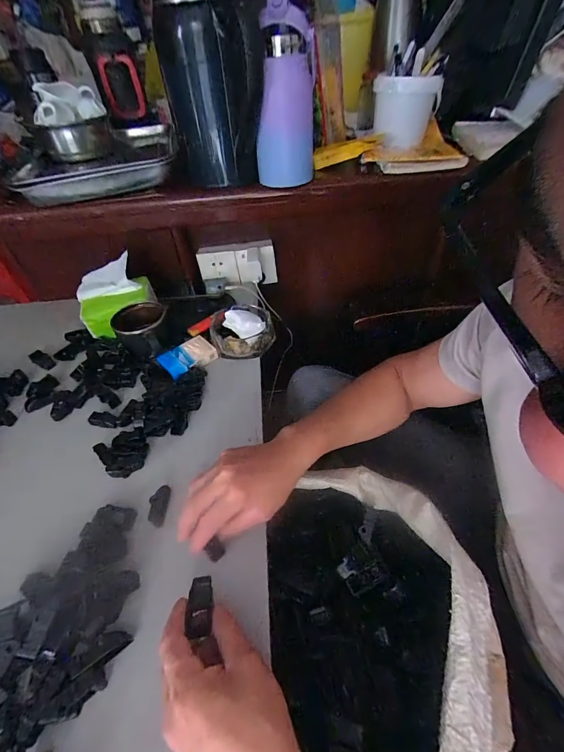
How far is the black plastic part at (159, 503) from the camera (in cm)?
40.9
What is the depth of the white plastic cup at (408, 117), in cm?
61.5
